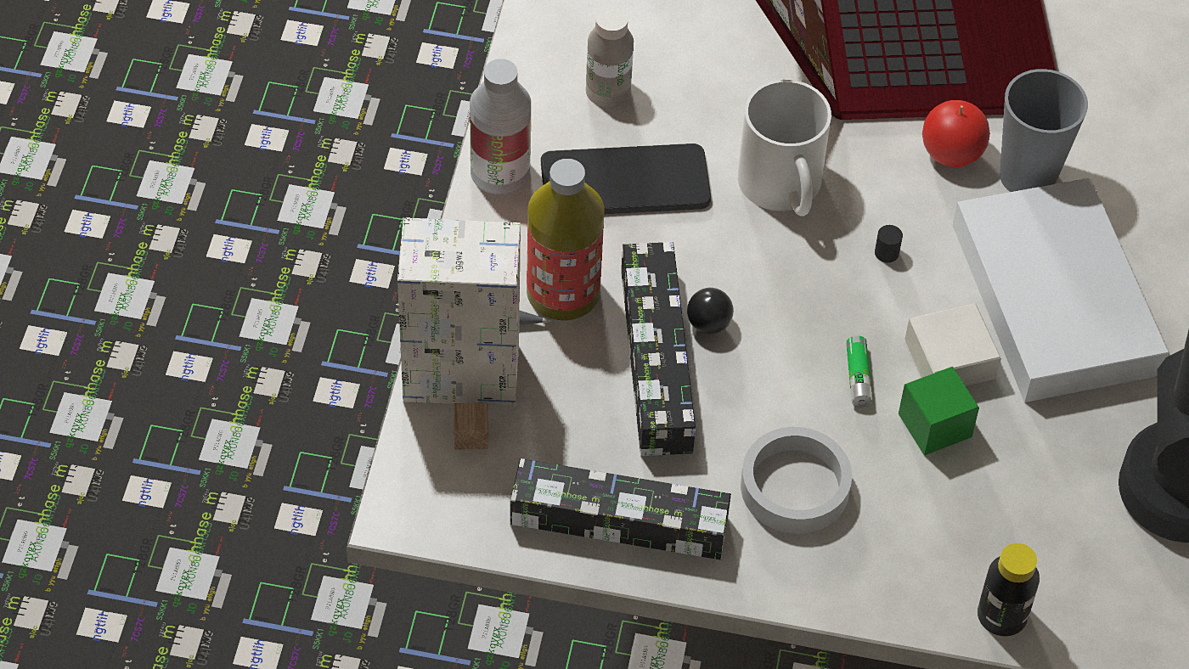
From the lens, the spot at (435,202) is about 12 ft away.
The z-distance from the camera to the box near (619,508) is 8 ft.
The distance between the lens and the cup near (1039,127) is 9 ft.
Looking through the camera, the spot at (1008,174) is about 9 ft away.
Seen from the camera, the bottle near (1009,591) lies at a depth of 8 ft.
